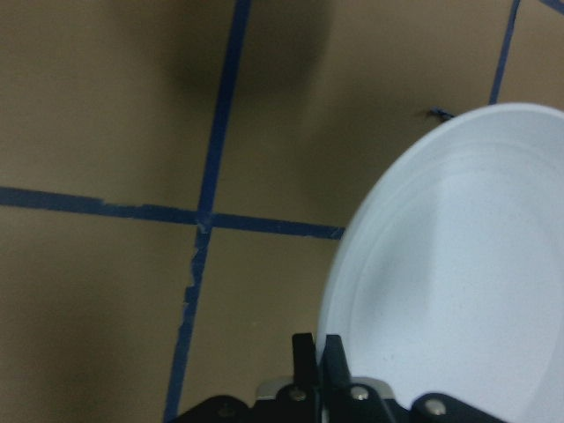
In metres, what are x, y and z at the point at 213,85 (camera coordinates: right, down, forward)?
(-0.044, -0.080, 0.256)

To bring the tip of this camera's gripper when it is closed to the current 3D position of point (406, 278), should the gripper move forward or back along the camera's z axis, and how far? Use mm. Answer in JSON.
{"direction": "forward", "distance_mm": 27}

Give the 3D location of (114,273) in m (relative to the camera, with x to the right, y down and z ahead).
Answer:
(-0.102, 0.036, 0.246)

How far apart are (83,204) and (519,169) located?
231 millimetres

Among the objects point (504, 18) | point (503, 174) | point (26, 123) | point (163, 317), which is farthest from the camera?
point (504, 18)

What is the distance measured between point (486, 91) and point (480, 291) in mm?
224

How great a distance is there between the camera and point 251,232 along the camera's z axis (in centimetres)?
28.0

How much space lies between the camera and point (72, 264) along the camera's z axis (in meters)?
0.235

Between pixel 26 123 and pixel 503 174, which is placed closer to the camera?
pixel 503 174

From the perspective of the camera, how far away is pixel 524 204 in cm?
20.3

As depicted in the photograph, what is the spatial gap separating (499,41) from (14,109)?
1.211 feet

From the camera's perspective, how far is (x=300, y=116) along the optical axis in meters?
0.284

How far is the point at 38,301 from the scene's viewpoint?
23.1 cm

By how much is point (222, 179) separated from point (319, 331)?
0.465 feet

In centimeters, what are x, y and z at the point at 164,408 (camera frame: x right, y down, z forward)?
(-7.9, 12.9, 27.0)

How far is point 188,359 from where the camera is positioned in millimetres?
273

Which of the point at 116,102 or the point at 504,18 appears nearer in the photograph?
the point at 116,102

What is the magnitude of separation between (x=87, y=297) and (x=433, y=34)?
0.313 metres

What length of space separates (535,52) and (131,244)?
385mm

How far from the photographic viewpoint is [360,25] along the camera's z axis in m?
0.294

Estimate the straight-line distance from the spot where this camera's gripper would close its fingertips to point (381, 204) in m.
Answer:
0.068

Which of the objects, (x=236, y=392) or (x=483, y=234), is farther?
(x=236, y=392)

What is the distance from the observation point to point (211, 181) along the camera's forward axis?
0.866 ft

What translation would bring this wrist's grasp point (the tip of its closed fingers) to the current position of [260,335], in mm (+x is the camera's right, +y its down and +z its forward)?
(-30, 30, 133)

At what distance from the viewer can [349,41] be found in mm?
292

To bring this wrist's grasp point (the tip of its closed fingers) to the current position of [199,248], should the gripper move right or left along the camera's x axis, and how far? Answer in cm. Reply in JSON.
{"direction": "left", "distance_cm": 6.8}

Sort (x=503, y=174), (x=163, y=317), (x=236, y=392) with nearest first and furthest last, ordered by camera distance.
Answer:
(x=503, y=174)
(x=163, y=317)
(x=236, y=392)
